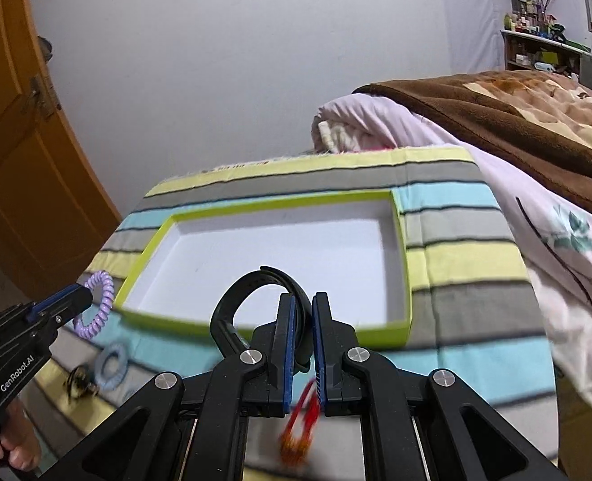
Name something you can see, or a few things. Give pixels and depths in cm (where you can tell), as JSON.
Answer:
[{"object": "pale blue coil", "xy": [113, 364], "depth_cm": 22.4}, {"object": "dark trinket", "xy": [80, 382]}, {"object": "matte black rubbery wristband", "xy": [250, 286], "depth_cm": 15.7}, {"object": "shallow lime-rimmed white cardboard tray", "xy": [401, 245], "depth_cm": 22.3}]

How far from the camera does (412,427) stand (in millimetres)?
46

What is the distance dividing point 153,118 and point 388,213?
48.78 inches

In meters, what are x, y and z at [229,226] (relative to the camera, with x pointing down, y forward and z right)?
(-0.017, 0.336, -0.082)

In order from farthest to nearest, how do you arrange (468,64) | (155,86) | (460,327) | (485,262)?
(468,64)
(155,86)
(485,262)
(460,327)

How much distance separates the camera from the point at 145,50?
86.8 centimetres

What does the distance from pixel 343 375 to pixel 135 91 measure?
1374 mm

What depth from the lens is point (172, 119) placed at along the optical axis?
111.9 centimetres

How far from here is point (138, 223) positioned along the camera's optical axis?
424 mm

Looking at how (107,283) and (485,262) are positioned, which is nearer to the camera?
(107,283)

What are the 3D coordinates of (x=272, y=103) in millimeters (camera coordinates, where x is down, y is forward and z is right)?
(-660, 1218, -116)

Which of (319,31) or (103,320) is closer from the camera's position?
(103,320)

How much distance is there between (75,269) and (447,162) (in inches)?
60.29

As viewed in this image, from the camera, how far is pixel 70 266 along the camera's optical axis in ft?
3.408

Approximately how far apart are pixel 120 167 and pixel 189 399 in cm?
146.7

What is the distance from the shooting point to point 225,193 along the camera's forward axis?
16.16 inches

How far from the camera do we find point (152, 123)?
3.590 ft

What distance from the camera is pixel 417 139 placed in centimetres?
45.6
